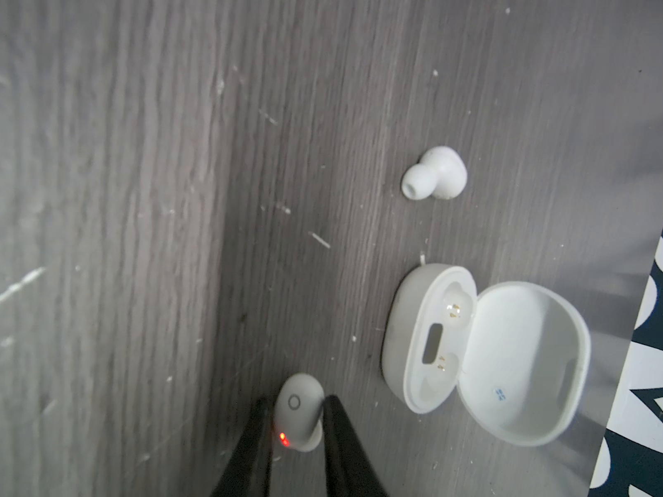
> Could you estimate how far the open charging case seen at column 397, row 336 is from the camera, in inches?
4.6 in
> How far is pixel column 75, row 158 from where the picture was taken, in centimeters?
5.7 cm
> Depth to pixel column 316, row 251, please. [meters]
0.098 m
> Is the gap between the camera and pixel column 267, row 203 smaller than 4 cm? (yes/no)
no
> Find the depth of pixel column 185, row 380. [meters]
0.078 m
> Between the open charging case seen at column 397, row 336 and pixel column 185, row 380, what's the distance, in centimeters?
8.0 cm
